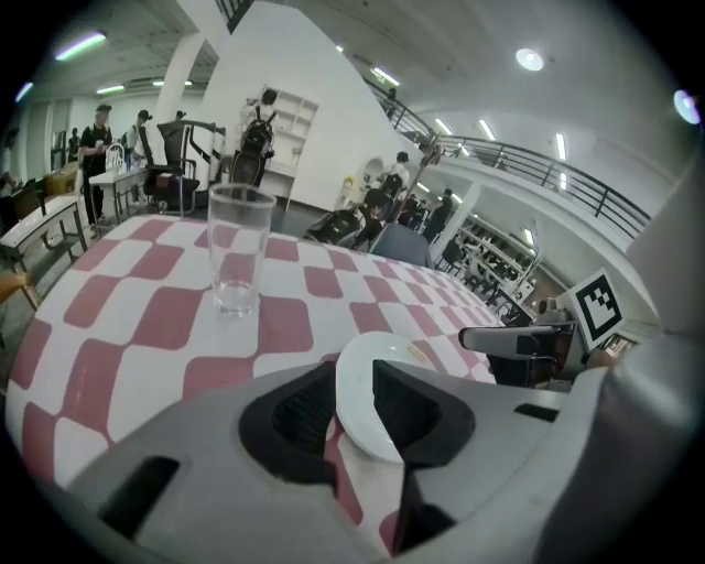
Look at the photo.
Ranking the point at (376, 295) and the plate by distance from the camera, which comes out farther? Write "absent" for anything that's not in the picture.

The point at (376, 295).

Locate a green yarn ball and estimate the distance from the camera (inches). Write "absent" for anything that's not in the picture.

absent

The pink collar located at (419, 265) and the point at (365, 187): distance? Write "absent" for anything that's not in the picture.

absent

